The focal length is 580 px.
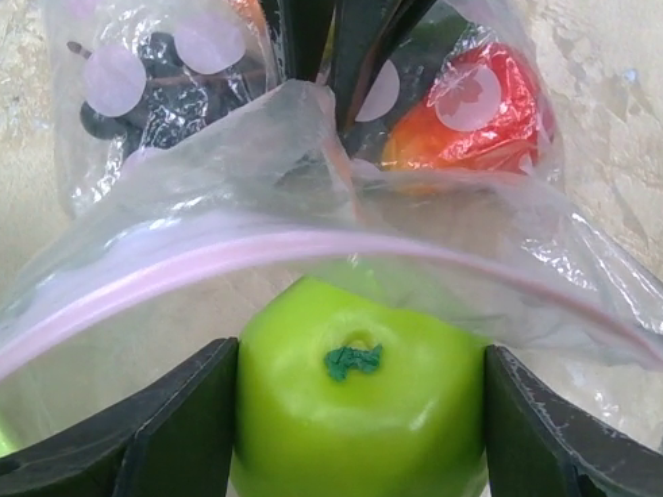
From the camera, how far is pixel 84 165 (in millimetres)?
263

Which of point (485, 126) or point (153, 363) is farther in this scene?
point (153, 363)

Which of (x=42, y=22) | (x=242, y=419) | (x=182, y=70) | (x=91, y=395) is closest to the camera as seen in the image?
(x=242, y=419)

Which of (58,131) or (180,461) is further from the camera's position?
(58,131)

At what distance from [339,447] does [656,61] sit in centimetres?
29.0

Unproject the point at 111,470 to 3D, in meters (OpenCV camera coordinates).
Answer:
(-0.029, 0.030, 0.080)

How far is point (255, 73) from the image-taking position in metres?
0.217

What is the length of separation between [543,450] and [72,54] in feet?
0.922

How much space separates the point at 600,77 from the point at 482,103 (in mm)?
112

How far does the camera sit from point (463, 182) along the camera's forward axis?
0.766 ft

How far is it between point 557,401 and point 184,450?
0.219 feet

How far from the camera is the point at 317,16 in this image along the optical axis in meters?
0.181

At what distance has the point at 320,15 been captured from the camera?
7.12 inches

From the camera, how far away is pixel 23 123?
287 millimetres

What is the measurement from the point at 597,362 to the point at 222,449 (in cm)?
18.0

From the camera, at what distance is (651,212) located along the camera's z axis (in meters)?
0.269

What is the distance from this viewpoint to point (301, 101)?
7.30 inches

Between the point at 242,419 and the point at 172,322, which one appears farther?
the point at 172,322

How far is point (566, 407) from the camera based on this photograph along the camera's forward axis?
0.316ft

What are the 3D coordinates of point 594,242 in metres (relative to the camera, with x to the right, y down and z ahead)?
(0.119, -0.003, 0.251)

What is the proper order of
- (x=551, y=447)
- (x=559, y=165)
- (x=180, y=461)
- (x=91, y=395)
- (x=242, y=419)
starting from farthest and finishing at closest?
(x=559, y=165) → (x=91, y=395) → (x=242, y=419) → (x=180, y=461) → (x=551, y=447)

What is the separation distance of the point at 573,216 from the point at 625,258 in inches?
1.31

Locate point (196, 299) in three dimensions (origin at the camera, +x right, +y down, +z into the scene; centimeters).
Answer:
(-5.7, 2.2, 25.6)
